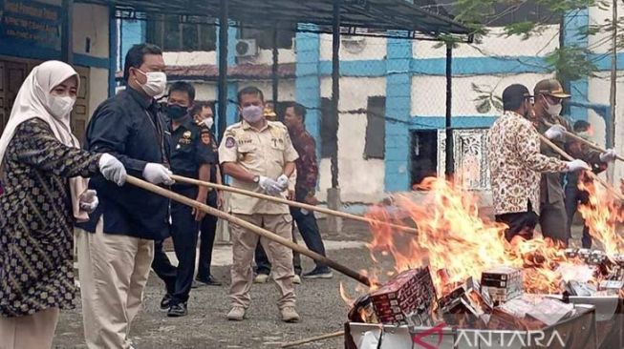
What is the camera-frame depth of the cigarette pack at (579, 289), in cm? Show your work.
Edges: (566, 287), (596, 290)
Real span parallel to the image plane: about 16.5 cm
Apparent span = sqrt((596 - 566)^2 + (290 - 287)^2) = 30 px
Focal length: about 1000 px
Depth = focal length * real span / apparent span = 1000 * 16.5 / 30 = 550.0 cm
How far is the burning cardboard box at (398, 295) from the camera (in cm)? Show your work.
Edges: (373, 310), (433, 283)
Real span parallel to the image plane: about 30.7 cm
Apparent span = sqrt((433 - 373)^2 + (310 - 283)^2) = 66 px
Depth = focal length * real span / apparent span = 1000 * 30.7 / 66 = 465.2 cm
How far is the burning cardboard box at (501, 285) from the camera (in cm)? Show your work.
Edges: (480, 285), (522, 285)
Real span parallel to the image plane: about 21.1 cm
Apparent span = 522 - 480 = 42 px
Depth = focal length * real span / apparent span = 1000 * 21.1 / 42 = 502.4 cm
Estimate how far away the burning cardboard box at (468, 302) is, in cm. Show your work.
Edges: (444, 321), (484, 293)
Real span parallel to the image plane: about 23.0 cm
Apparent span = sqrt((484 - 444)^2 + (321 - 293)^2) = 49 px
Depth = focal length * real span / apparent span = 1000 * 23.0 / 49 = 469.4 cm
